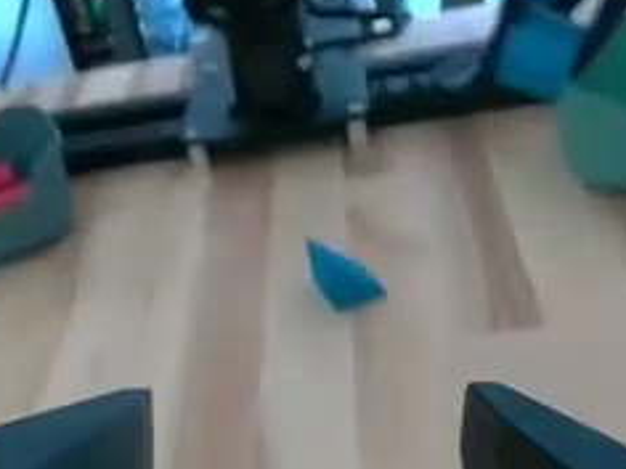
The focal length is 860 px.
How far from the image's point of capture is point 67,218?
53.1 centimetres

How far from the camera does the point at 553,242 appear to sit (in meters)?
0.46

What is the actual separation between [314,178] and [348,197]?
0.03m

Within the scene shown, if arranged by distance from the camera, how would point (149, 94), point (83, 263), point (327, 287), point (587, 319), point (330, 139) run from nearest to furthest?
point (587, 319)
point (327, 287)
point (83, 263)
point (330, 139)
point (149, 94)

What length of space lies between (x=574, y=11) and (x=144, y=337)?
0.837 feet

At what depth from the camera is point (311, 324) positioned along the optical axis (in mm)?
428

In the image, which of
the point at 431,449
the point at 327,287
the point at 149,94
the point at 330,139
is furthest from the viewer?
the point at 149,94

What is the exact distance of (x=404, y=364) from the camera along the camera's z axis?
39.5 cm

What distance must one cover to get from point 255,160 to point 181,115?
0.09m

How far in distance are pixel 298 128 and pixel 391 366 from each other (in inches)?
8.86

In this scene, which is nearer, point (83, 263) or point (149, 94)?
point (83, 263)

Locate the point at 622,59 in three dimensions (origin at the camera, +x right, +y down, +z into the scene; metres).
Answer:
(0.180, -0.103, 0.533)

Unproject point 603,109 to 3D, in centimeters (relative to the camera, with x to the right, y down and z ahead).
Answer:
(14.7, -6.3, 46.0)

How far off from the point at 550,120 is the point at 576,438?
49.4cm

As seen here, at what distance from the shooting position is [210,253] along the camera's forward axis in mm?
494

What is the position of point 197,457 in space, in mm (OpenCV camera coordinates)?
(-50, 96, 364)

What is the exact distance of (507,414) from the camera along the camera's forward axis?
95 mm

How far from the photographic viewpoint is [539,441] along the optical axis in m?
0.09

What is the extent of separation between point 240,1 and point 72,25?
209.4 centimetres

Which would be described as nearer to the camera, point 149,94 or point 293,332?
point 293,332

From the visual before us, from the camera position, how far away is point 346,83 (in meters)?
0.60

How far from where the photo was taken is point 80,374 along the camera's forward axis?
421mm

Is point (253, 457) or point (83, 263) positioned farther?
point (83, 263)
